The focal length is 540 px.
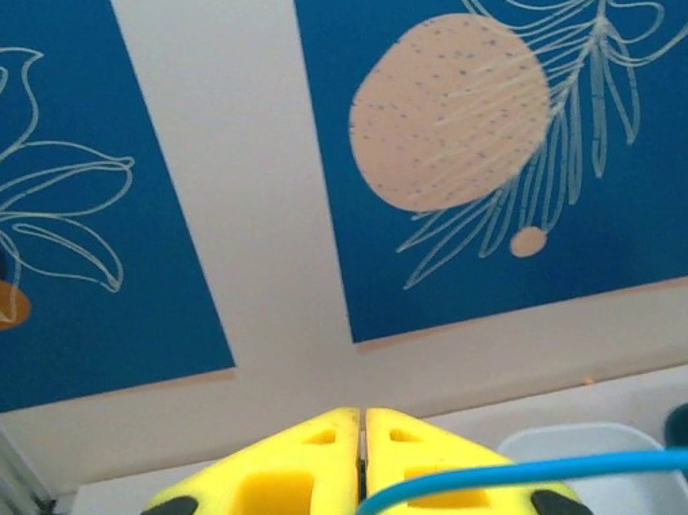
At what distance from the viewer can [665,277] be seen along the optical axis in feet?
1.883

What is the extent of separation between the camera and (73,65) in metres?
0.379

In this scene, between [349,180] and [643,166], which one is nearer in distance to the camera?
[349,180]

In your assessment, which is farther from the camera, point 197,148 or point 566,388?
point 566,388

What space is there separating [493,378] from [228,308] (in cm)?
32.0

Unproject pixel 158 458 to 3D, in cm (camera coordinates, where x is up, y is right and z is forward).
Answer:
(-23.1, -21.3, 62.2)

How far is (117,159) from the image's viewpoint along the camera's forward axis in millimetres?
422

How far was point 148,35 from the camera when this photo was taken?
1.230 ft

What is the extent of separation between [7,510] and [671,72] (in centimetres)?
78.7

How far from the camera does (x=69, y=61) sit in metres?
0.377

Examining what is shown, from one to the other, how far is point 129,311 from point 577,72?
450 millimetres

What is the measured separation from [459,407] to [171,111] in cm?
46.5

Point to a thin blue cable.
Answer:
[573, 468]

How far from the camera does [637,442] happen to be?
507 mm

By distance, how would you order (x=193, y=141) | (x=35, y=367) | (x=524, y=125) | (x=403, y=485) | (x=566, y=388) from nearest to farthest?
(x=403, y=485)
(x=193, y=141)
(x=524, y=125)
(x=35, y=367)
(x=566, y=388)

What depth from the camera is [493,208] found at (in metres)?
0.495

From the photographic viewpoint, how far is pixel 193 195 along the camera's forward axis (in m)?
0.448

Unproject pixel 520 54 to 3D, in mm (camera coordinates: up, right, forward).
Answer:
(162, 141, 416)
